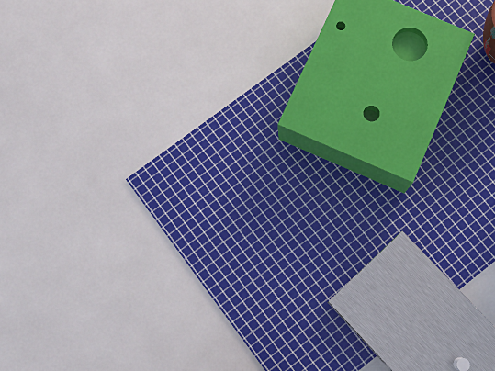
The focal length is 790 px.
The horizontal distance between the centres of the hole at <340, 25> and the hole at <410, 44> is 7 centimeters.
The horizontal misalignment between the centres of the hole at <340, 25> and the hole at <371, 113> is 9 centimeters.
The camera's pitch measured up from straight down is 11°.
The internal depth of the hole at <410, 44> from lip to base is 1 centimeter.
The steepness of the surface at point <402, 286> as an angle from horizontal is 0°.
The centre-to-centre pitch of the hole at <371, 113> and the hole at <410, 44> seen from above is 8 centimeters.
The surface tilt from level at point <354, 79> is 0°.
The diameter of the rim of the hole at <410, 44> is 3 centimeters.
